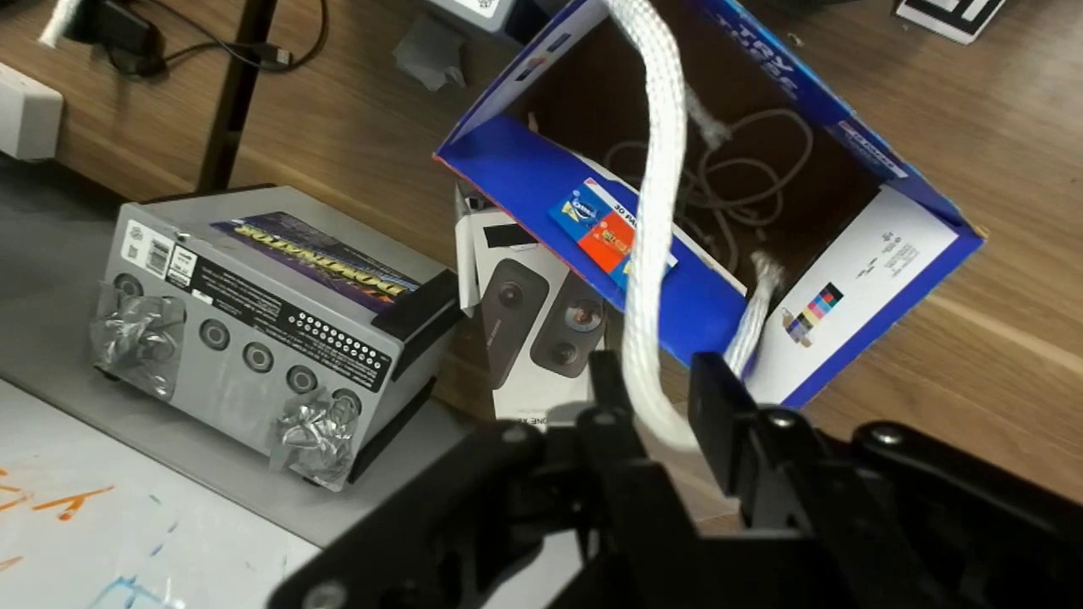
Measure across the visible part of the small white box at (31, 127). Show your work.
Physical size ≈ 8.4 cm
Edges: (31, 78), (31, 160)
Size in pixels = 160 − 78 = 82 px
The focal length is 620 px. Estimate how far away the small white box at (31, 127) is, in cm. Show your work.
Depth = focal length × physical size ÷ size in pixels = 620 × 8.4 ÷ 82 = 63.5 cm
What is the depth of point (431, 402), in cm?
68.9
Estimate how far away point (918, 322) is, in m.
0.56
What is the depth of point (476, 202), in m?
0.57
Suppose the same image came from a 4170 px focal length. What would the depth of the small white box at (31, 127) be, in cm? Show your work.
Depth = focal length × physical size ÷ size in pixels = 4170 × 8.4 ÷ 82 = 427.2 cm
